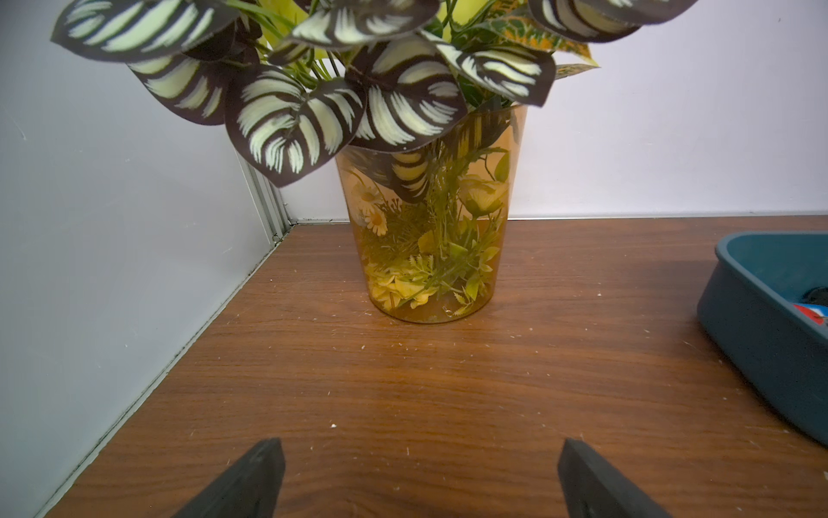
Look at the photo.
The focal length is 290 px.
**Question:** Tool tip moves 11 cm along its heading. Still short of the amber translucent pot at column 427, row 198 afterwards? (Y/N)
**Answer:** Y

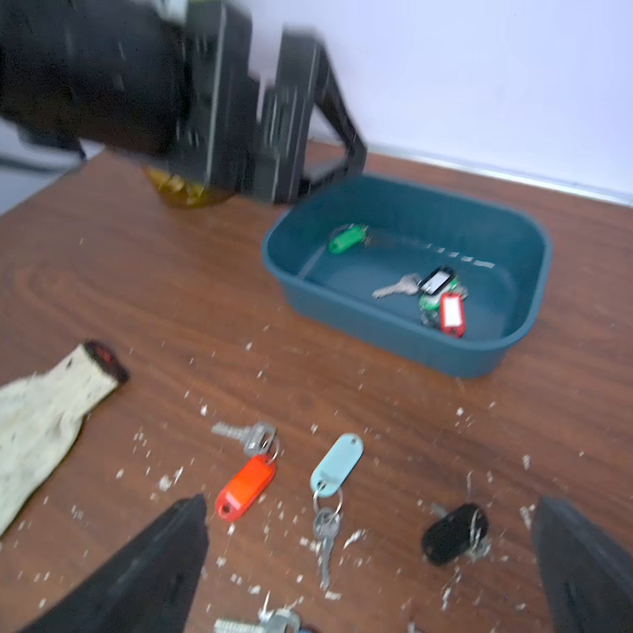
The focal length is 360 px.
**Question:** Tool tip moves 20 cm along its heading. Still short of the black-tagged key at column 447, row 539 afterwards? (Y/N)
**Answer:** N

